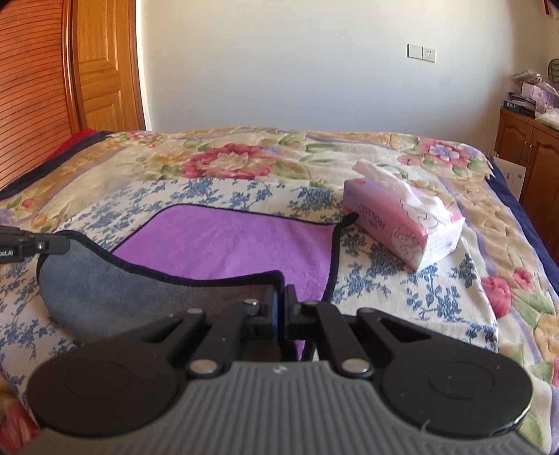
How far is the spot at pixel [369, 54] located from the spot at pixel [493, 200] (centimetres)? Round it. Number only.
117

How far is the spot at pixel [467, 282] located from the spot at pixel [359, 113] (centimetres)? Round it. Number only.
139

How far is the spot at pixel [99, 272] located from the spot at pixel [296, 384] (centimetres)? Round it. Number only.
20

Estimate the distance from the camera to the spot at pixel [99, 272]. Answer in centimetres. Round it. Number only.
18

